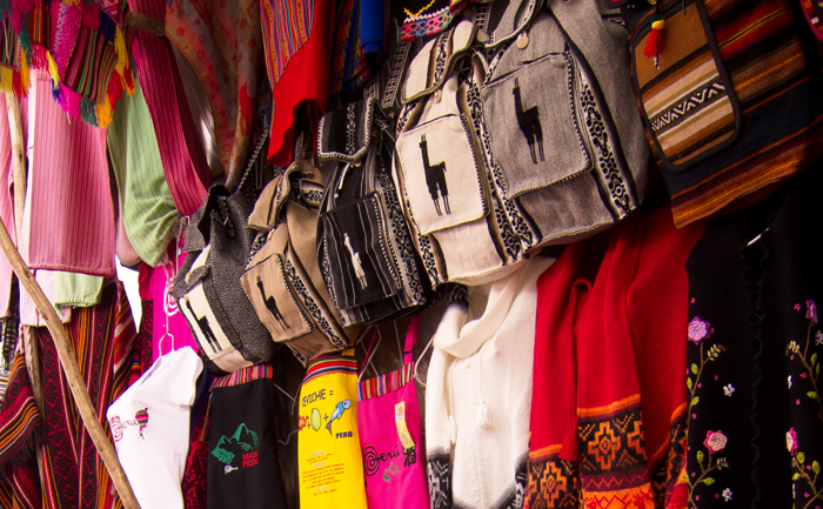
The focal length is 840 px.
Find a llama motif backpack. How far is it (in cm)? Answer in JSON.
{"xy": [448, 168], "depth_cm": 131.1}
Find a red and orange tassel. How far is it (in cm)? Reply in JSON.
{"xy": [655, 39], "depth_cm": 104.7}
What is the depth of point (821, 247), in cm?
95.2
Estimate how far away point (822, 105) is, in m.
0.952
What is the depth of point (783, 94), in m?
0.963
